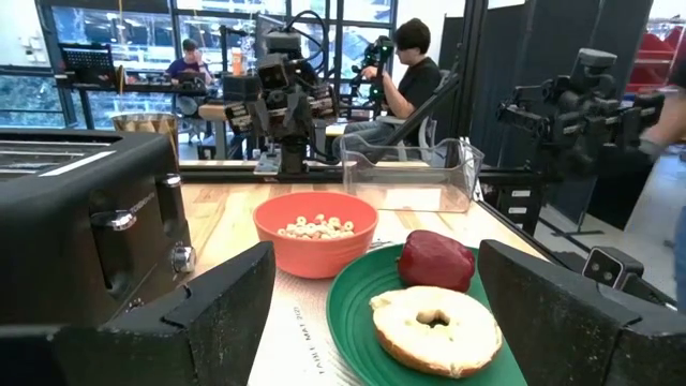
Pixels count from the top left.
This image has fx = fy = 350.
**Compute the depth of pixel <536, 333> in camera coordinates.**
~3.1in

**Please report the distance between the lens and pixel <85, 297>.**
~8.8in

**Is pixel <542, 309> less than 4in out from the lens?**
Yes

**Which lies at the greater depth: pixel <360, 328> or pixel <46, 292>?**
Pixel <360, 328>

